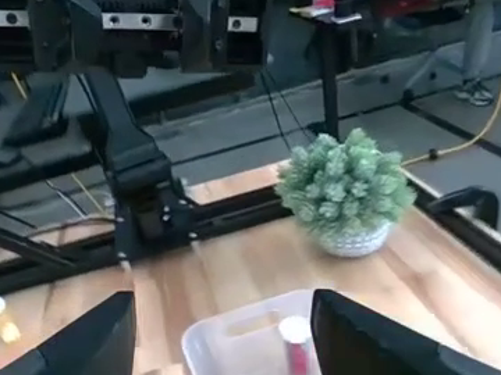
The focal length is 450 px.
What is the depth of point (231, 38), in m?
0.256
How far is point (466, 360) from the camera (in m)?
0.069
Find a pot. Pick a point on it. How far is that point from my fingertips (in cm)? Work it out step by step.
Where the fingertips would meet: at (231, 306), depth ≈ 10.9 cm
Pot: at (355, 240), depth ≈ 52.8 cm
Forward = object depth - fingertip depth = 52.8 - 10.9 = 41.9 cm
Right of the fingertips ≈ 18.6 cm
Down from the fingertips ≈ -0.6 cm
Total distance = √(forward² + right² + down²) = √(41.9² + 18.6² + (-0.6)²) = 45.8 cm
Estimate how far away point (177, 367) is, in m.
0.483
